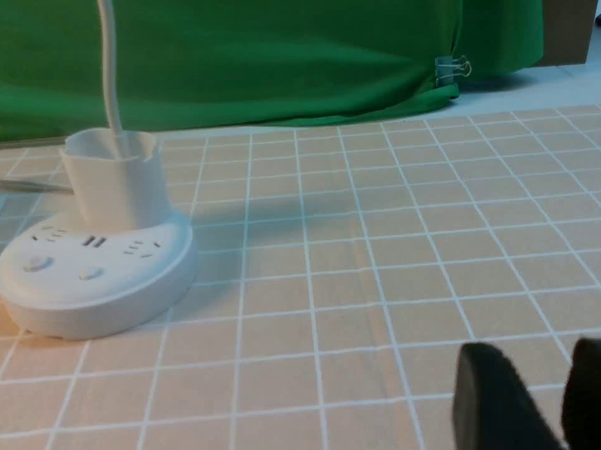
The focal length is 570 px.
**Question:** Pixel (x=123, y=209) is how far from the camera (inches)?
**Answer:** The depth is 15.8 inches.

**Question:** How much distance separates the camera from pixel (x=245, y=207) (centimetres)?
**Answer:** That's 49.0 centimetres.

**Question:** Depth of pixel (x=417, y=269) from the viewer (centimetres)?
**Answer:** Close to 40.5 centimetres.

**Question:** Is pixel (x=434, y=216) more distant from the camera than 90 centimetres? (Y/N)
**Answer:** N

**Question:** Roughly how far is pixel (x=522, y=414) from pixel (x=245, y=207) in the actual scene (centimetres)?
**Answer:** Best guess: 41.3 centimetres.

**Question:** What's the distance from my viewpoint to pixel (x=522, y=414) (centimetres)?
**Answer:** The depth is 8.8 centimetres.

